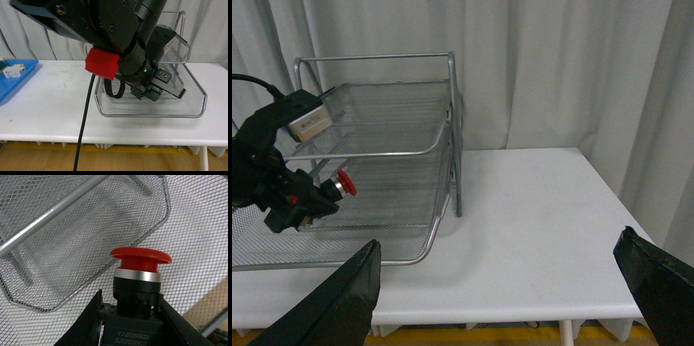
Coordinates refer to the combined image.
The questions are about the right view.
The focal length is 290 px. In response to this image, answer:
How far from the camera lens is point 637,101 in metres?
0.612

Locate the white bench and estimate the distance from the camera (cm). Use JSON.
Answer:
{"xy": [534, 210], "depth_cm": 53.8}

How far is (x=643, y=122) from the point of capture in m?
0.696

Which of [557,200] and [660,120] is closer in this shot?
[557,200]

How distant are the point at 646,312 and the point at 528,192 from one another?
50.8 centimetres

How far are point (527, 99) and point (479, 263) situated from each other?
413 mm

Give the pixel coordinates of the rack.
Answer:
(373, 59)

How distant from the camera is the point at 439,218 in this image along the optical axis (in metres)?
0.359

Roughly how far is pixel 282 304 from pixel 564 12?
2.314 feet

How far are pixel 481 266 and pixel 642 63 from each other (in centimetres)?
51.6

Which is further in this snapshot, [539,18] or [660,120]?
[660,120]

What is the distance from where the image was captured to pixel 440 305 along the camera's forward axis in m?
0.372

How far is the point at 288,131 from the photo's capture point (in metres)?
0.276

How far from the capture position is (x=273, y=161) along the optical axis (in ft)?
0.886

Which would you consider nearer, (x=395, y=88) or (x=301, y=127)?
(x=301, y=127)

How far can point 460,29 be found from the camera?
60.4 centimetres

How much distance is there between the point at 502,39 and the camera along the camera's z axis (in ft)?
1.987

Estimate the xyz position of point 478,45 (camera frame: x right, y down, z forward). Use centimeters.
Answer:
(3.2, -27.9, 60.9)

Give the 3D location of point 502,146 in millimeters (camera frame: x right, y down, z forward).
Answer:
(101, -80, 748)
